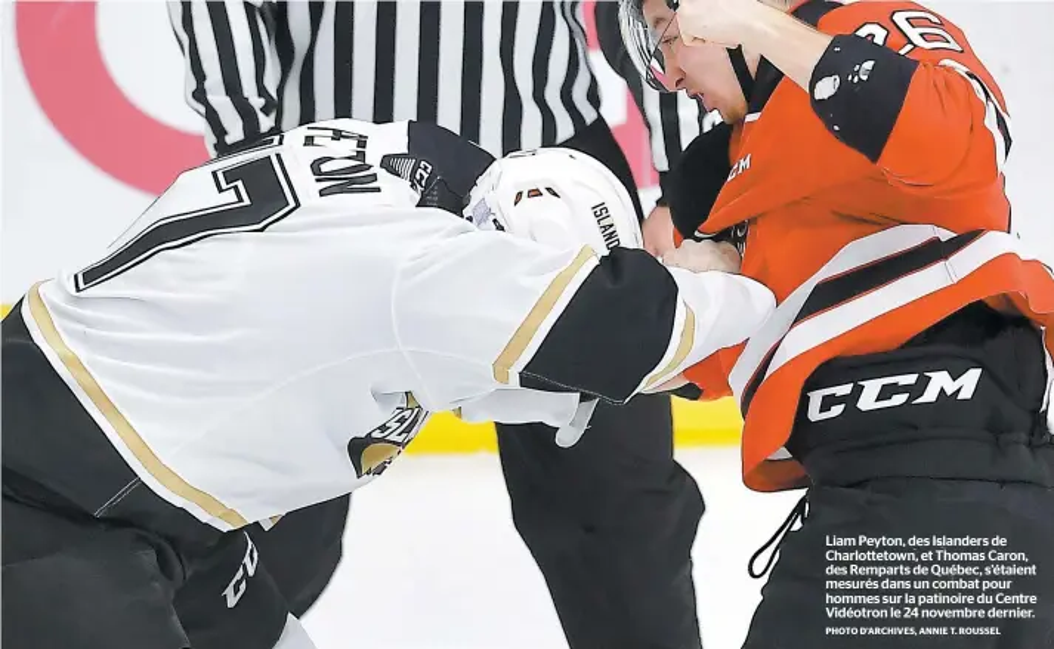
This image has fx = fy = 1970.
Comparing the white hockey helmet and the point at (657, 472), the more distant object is the point at (657, 472).
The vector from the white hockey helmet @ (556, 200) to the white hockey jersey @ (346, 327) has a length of 0.38 metres.
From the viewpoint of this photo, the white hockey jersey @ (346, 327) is 2.93 metres away.
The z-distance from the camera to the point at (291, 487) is 3.11 metres.
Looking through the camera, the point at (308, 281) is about 2.91 metres away.
